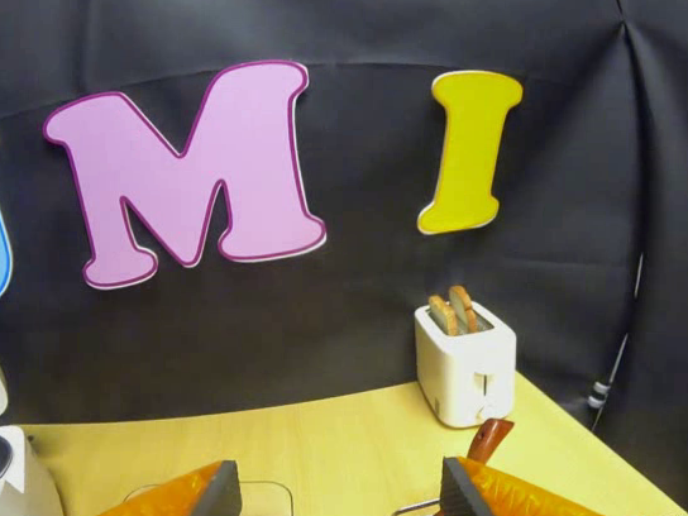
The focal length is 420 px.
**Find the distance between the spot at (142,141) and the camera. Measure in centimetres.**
48.9 cm.

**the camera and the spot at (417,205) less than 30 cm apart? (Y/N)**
N.

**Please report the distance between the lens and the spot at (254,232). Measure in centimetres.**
58.2 cm.

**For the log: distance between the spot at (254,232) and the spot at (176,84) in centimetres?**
27.1 cm.

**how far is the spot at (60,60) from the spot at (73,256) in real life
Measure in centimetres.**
33.9 cm.

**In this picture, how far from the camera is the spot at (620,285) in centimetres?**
70.5 cm.

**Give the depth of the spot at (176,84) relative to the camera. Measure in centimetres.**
47.8 cm.

